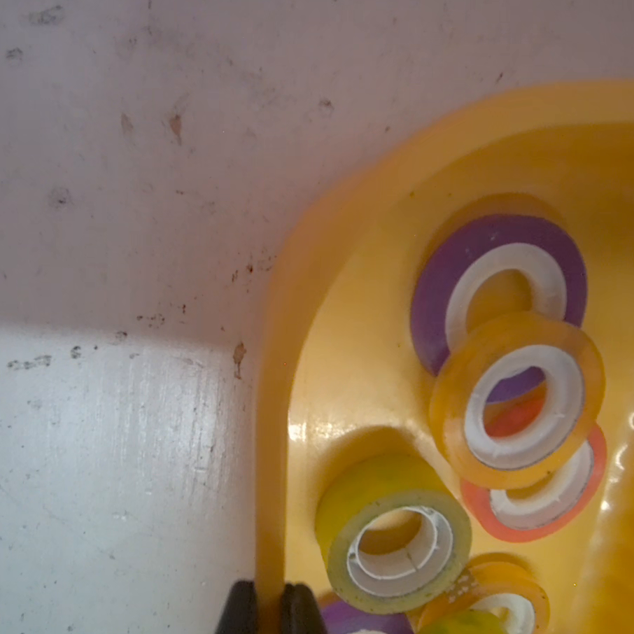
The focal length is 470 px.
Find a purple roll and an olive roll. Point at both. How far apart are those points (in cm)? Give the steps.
Purple roll: at (434, 295), depth ≈ 14.2 cm
Olive roll: at (362, 493), depth ≈ 15.2 cm
Gap across the image ≈ 6.2 cm
Depth gap = 15.2 - 14.2 = 1.0 cm
Total distance = sqrt(gap across the image^2 + depth gap^2) = sqrt(6.2^2 + 1.0^2) = 6.3 cm
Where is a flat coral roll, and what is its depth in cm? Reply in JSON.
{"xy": [529, 532], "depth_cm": 17.8}
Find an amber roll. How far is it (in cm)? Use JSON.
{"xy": [449, 404], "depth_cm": 14.6}
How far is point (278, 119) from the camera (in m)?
0.12
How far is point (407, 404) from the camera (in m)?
0.16
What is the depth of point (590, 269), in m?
0.15
